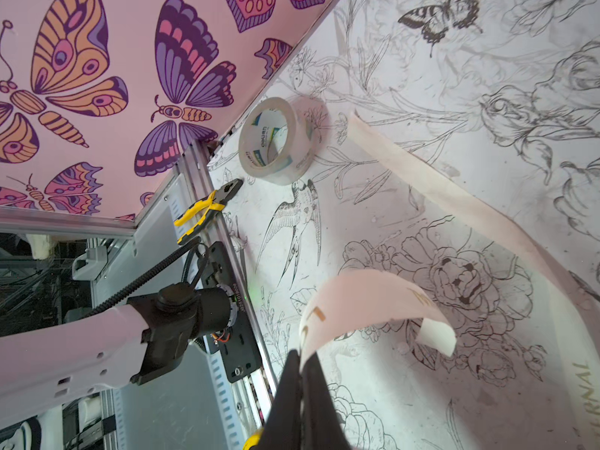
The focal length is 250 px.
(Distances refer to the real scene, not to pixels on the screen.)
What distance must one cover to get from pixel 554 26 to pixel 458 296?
0.772ft

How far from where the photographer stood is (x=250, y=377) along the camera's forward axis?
0.38m

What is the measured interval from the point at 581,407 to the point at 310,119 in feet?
1.21

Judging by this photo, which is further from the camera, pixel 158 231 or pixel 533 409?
pixel 158 231

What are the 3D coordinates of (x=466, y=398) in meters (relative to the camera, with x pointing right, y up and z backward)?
(0.149, -0.145, -0.230)

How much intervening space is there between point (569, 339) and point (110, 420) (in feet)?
2.76

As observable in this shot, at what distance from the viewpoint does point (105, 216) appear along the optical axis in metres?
0.59

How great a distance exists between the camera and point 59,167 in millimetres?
443

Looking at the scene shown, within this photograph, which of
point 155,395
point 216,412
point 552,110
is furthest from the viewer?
point 155,395

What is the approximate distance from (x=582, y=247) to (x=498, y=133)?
10.7cm

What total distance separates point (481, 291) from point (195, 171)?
1.605 feet

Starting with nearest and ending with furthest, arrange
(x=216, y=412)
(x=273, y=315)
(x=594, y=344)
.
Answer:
(x=594, y=344) < (x=273, y=315) < (x=216, y=412)

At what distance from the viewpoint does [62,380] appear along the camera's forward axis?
0.22 meters

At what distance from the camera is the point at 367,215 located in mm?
296

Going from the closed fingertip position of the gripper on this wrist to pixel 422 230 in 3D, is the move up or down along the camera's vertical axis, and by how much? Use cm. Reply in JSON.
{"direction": "up", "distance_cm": 4.3}

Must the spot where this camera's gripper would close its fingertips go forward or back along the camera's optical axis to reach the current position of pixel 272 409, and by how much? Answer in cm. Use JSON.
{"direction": "back", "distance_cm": 2.8}

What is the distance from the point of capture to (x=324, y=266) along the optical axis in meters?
0.32

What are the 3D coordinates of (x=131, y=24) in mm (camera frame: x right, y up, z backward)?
(-220, 247, -327)

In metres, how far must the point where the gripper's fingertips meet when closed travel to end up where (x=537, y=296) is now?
0.23

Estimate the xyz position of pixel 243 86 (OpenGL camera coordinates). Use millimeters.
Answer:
(-105, 242, -468)

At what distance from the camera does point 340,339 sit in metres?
0.30

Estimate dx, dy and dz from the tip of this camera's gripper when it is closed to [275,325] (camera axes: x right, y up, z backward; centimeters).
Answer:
(-3.3, -8.4, -26.4)

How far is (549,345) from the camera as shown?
20.2cm

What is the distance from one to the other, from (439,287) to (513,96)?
17.7cm

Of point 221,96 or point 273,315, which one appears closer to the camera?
point 273,315

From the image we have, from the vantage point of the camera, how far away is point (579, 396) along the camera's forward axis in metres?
0.19

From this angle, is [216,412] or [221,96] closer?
[216,412]
